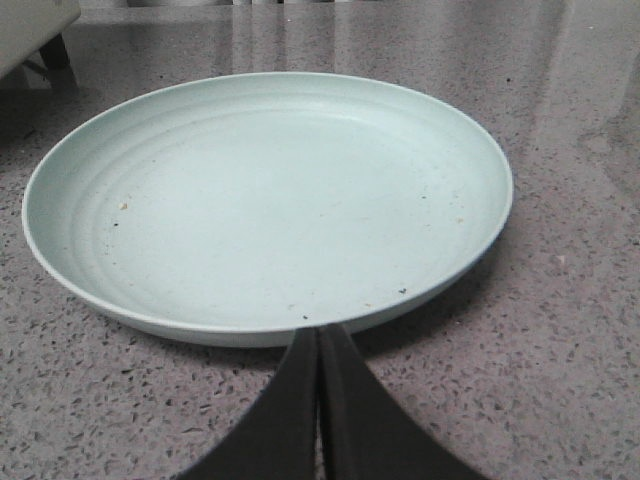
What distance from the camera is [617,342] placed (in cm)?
17.0

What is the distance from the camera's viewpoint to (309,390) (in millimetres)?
84

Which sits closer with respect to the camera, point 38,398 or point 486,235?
point 38,398

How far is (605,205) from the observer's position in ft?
0.768

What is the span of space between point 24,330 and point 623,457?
196mm

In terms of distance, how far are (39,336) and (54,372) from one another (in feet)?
0.063

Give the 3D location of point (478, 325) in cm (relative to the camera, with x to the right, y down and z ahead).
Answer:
(5.5, 3.4, 17.6)

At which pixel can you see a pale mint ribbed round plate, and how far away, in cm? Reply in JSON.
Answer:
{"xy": [270, 201], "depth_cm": 23.3}

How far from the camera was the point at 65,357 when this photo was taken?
0.166 m

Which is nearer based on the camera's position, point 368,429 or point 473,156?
point 368,429

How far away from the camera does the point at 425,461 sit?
63 mm

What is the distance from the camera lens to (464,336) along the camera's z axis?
0.565 feet

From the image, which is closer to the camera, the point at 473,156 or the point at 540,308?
the point at 540,308

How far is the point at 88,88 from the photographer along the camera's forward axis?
1.160 ft

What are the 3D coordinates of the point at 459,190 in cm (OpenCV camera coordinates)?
(6.4, -1.8, 23.1)

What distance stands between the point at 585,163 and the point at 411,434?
0.795 feet

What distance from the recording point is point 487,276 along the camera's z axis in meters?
0.196

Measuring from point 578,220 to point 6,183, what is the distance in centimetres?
28.1
